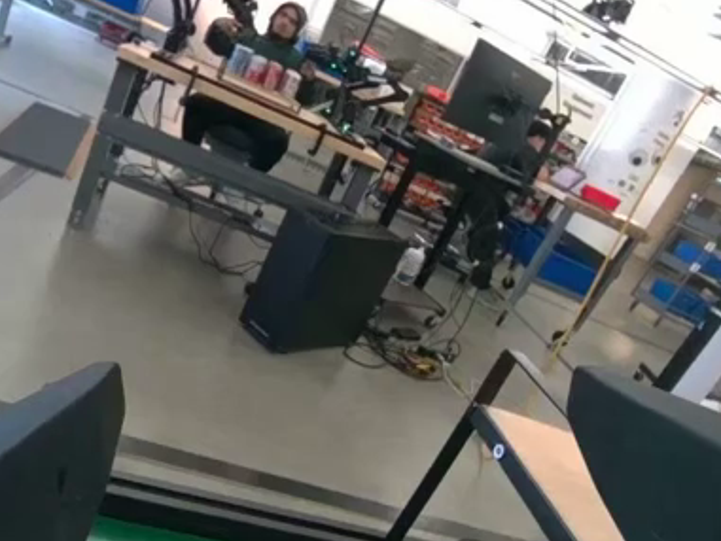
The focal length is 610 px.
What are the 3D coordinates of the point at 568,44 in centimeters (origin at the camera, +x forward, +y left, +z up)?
(503.3, -161.2, 177.1)

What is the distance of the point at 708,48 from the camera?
16.437ft

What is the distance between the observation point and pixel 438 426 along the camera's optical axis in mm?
2649

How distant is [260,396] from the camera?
7.284 feet

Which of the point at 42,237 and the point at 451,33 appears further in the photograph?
the point at 451,33

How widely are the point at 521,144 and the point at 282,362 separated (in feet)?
5.74

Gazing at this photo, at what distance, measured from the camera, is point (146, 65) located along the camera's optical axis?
2.16m

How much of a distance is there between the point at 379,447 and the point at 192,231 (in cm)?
173.4

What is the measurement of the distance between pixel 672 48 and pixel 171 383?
4.78m

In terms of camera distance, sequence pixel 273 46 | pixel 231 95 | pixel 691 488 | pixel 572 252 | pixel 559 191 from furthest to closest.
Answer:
1. pixel 572 252
2. pixel 559 191
3. pixel 273 46
4. pixel 231 95
5. pixel 691 488

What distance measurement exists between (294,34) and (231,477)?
2.06 metres

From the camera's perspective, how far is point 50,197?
2.92 metres

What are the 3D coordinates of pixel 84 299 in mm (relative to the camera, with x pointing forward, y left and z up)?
(2244, 1060, -113)

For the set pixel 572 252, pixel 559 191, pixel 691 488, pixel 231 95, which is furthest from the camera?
pixel 572 252

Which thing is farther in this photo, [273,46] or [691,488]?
[273,46]

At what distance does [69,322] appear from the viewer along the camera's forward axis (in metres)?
2.06

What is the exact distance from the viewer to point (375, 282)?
8.872 feet

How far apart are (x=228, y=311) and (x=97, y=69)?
3.02m

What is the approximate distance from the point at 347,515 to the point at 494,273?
249.7 cm

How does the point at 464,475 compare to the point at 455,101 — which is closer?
the point at 464,475

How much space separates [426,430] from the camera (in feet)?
8.40

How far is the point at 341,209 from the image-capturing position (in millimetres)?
2672

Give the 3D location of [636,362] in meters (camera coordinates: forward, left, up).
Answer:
(3.958, -1.687, -0.570)
